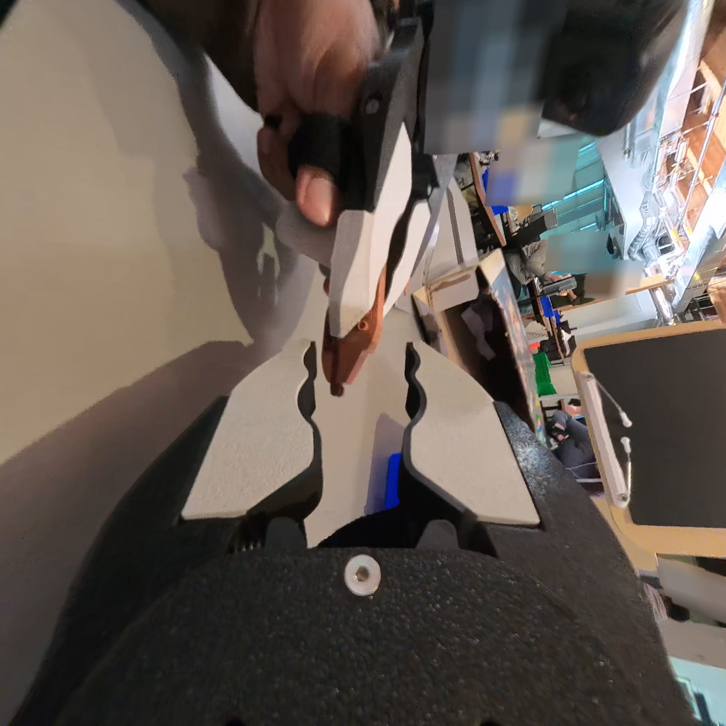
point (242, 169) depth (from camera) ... 20.2 centimeters
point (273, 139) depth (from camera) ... 17.4 centimeters
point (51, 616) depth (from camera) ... 9.4 centimeters
